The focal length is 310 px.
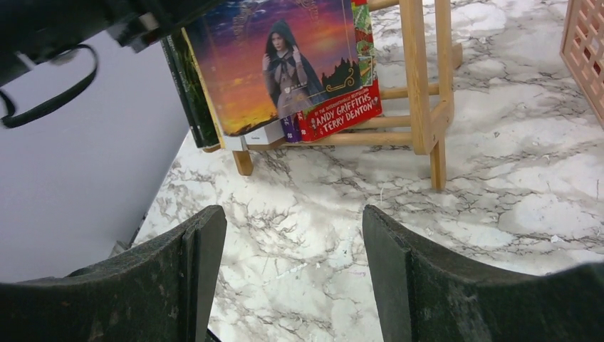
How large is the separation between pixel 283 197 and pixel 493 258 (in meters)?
0.313

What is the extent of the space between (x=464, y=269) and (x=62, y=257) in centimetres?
84.2

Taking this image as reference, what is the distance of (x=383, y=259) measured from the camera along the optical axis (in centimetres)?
10.9

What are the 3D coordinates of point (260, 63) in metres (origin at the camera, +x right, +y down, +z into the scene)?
(-0.037, -0.094, 0.266)

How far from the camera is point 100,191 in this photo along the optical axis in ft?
2.288

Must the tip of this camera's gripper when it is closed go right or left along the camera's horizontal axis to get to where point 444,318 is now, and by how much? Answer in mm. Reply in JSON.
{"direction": "right", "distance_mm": 33}

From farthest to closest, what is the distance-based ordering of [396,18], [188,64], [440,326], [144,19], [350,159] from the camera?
[396,18] > [350,159] > [188,64] > [144,19] > [440,326]

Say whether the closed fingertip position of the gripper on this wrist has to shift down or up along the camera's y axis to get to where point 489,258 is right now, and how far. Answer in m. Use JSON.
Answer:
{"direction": "down", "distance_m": 0.075}

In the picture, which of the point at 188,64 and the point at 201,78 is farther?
the point at 188,64

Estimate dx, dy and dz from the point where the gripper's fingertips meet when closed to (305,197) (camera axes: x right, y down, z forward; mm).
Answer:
(8, 20, 352)

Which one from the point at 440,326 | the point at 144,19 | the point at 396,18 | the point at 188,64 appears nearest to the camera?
the point at 440,326

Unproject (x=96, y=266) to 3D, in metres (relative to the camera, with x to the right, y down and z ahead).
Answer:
(-0.055, 0.025, 0.081)

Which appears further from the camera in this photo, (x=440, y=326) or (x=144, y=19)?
(x=144, y=19)

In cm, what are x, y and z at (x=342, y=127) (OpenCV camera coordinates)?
(5.1, -5.9, 40.6)

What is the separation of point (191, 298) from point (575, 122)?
42.3cm

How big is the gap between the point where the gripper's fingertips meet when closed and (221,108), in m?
0.153

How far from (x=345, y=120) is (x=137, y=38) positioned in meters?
0.261

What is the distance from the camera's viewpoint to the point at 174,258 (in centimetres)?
9.2

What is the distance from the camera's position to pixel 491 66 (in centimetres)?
41.1

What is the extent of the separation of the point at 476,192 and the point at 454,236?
58 mm

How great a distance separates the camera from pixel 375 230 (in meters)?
0.121

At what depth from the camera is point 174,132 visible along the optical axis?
0.797 metres

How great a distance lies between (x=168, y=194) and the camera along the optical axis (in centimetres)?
71.2

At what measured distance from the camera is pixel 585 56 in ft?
1.036

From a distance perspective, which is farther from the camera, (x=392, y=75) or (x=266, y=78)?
(x=392, y=75)

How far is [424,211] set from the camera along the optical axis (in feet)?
1.283

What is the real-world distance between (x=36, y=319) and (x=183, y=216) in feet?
2.110
